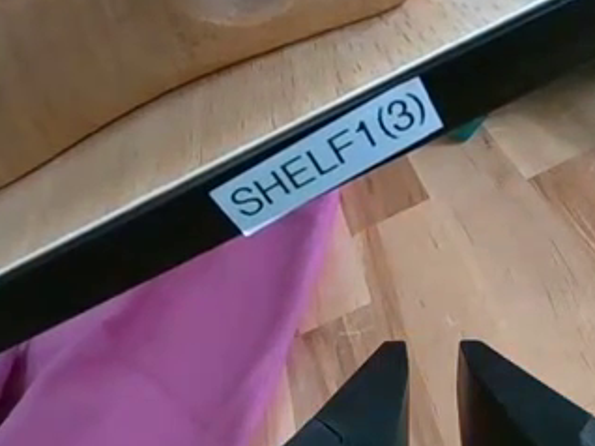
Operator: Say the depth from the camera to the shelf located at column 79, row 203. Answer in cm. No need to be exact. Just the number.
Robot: 9
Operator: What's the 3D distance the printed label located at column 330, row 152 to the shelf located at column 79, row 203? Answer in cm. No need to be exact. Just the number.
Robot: 4
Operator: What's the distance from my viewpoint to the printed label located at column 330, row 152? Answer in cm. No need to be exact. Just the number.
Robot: 8
